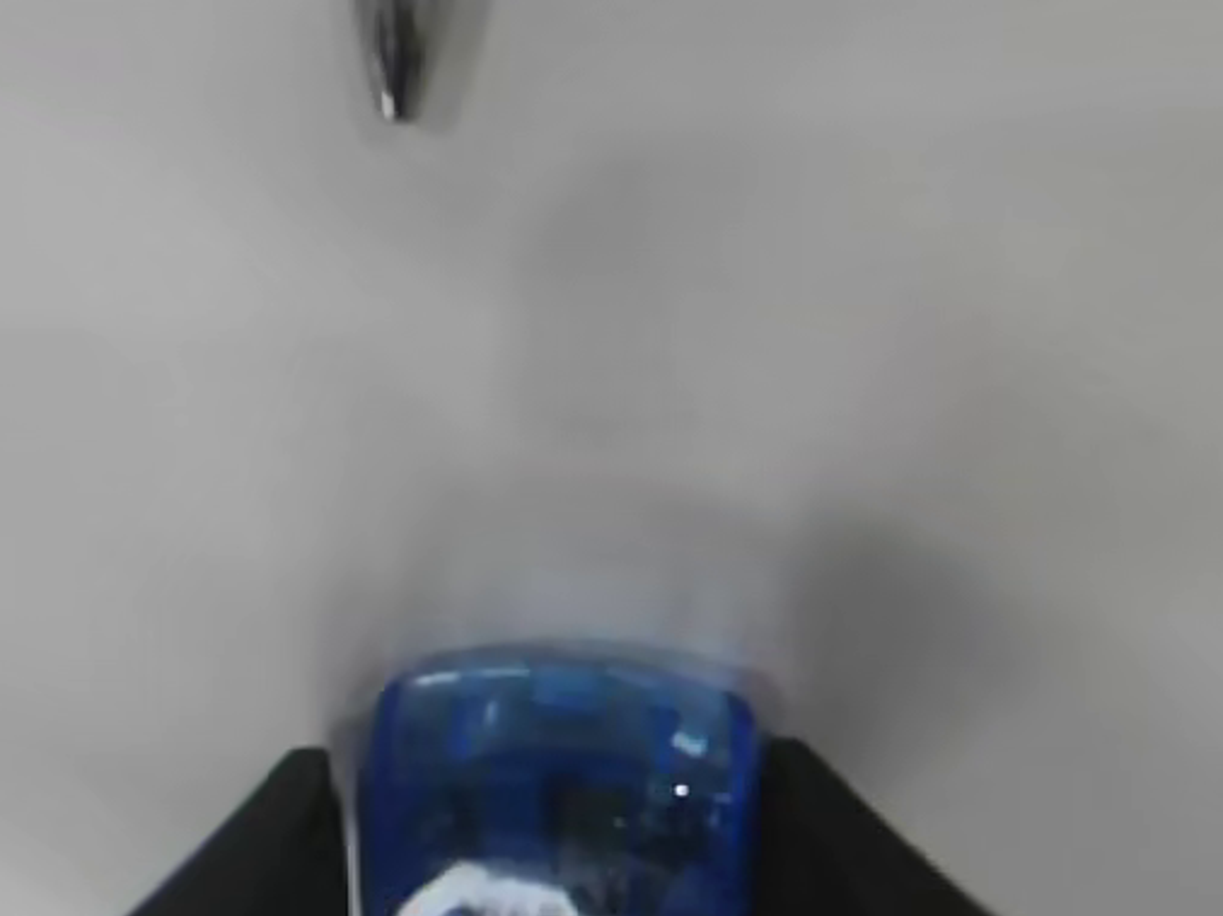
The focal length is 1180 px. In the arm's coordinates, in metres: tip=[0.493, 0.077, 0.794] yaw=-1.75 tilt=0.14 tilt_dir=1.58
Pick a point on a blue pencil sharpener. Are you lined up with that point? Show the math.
Blue pencil sharpener: at (552, 868)
Going straight down, the gripper lands at: (533, 778)
Offset right in the picture ≈ 0.003 m
Offset up in the picture ≈ 0.004 m
Picture right, in the arm's axes = (cos(yaw), sin(yaw)) = (cos(-1.75), sin(-1.75)) = (-0.178, -0.984)
Picture up, in the arm's axes = (-sin(yaw), cos(yaw)) = (0.984, -0.178)
Move = offset right × picture right + offset up × picture up = 0.003 × (-0.178, -0.984) + 0.004 × (0.984, -0.178) = (0.003, -0.004) m
Goal = tip + move = (0.493, 0.077) + (0.003, -0.004) = (0.496, 0.073) m
Length of the move = √(0.003² + (-0.004)²) = 0.005 m
Lined up (within 0.02 m)? 0.005 < 0.02, so yes
